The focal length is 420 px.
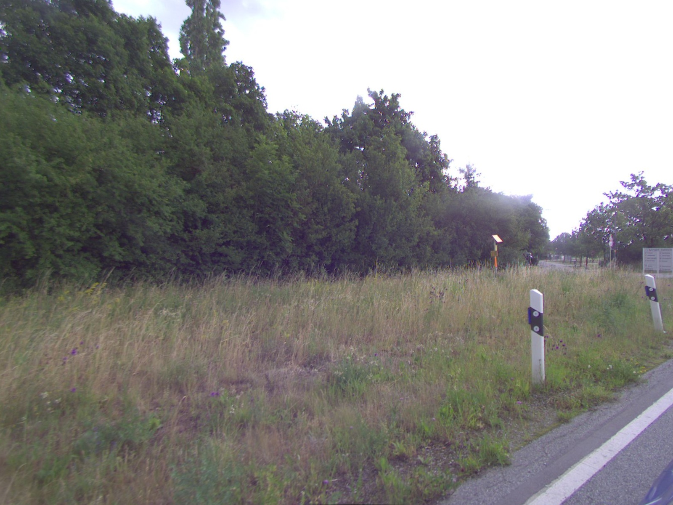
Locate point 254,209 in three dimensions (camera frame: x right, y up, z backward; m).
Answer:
(-2.77, 1.41, -14.32)

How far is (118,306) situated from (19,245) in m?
3.38

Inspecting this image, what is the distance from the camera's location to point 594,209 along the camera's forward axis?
48444 millimetres

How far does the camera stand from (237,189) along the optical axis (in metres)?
13.4

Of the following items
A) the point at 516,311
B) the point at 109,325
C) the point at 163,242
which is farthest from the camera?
the point at 163,242

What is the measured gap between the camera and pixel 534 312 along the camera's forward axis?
28.8ft

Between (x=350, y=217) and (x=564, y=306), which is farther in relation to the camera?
(x=350, y=217)

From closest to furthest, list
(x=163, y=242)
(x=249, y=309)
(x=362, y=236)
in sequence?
(x=249, y=309), (x=163, y=242), (x=362, y=236)

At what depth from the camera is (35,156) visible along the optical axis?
33.7 ft

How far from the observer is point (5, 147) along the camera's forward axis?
913 centimetres

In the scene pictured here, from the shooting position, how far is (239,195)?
45.0 ft

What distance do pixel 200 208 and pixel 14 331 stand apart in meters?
6.78

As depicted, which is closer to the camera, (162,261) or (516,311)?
(516,311)

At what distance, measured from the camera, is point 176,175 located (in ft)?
43.4

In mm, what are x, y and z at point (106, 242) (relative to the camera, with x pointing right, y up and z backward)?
(-5888, 259, -10989)

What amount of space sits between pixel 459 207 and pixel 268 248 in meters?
10.6

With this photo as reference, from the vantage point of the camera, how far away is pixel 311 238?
14689mm

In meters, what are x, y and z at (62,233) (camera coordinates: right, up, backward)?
(-6.16, 0.41, -9.70)

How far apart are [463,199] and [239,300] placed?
50.0 ft

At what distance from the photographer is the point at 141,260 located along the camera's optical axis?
11.8m

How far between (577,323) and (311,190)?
967 centimetres

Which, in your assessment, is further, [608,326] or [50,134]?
[50,134]

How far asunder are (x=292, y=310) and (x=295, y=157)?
8299mm
